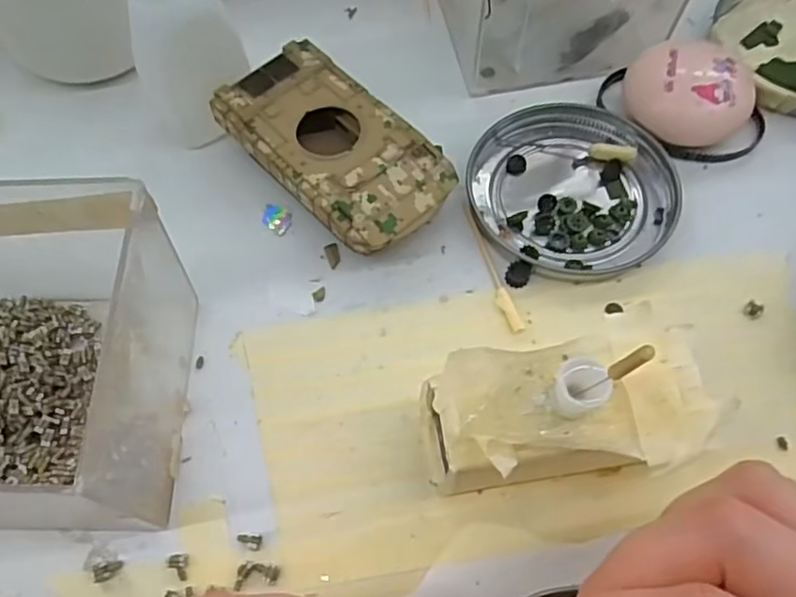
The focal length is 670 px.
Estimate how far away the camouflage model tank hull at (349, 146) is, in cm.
26.3
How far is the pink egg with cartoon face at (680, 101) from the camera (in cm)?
26.9
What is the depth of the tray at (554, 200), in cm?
26.2
